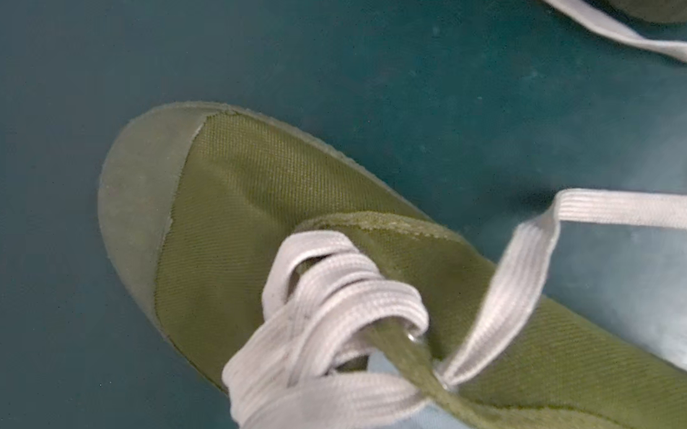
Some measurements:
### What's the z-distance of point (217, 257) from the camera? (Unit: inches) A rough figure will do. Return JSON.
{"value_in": 7}

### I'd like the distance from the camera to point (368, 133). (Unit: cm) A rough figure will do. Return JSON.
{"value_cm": 18}

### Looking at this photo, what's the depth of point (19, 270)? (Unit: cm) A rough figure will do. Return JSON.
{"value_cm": 20}

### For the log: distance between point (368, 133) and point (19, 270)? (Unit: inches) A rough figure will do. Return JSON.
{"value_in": 7}

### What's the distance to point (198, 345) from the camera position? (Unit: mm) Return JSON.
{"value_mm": 175}

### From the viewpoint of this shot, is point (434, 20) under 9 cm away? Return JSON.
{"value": false}

